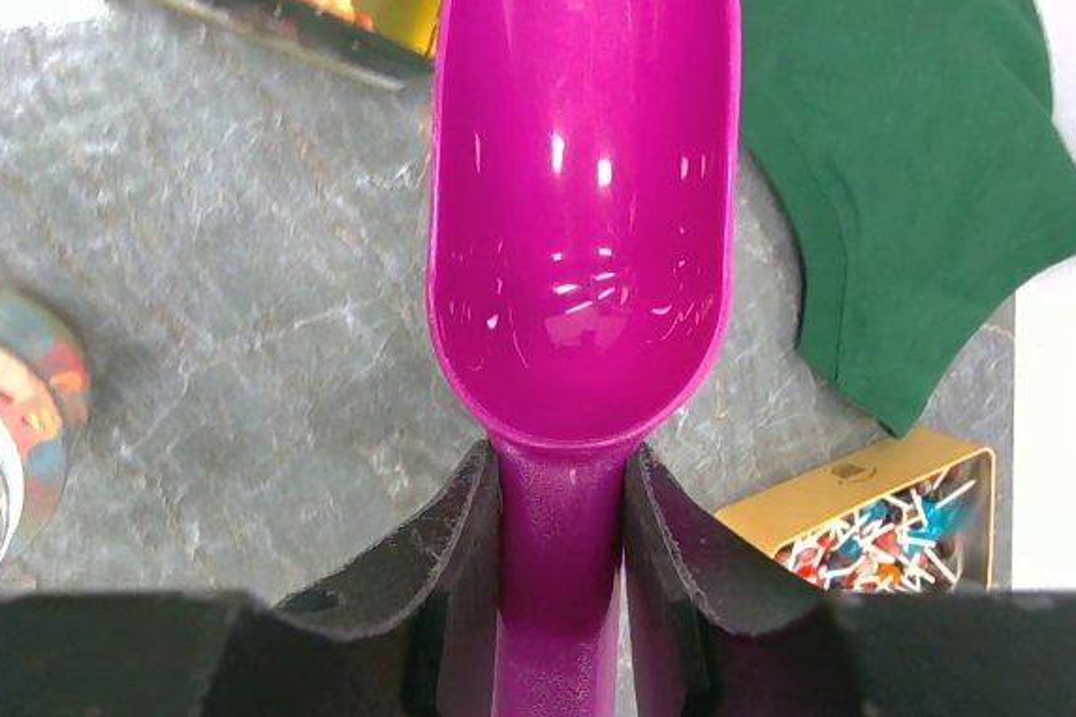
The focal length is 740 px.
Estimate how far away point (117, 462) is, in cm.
27.3
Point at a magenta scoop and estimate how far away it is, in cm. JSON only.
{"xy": [580, 185], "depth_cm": 14.6}
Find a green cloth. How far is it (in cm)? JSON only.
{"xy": [917, 149], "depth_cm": 41.7}
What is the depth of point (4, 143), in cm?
24.1
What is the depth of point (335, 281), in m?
0.299
